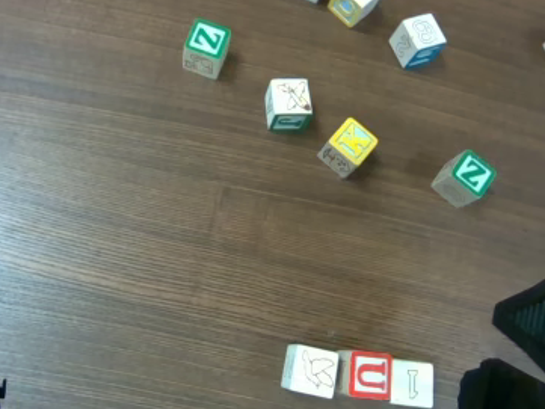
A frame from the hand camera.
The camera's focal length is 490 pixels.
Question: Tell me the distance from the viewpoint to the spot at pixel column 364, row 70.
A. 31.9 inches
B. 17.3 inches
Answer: B.

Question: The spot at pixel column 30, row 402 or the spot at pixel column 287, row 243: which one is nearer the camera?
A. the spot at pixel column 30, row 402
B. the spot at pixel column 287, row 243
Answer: A.

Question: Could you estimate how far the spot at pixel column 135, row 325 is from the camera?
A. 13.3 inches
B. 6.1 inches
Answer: A.

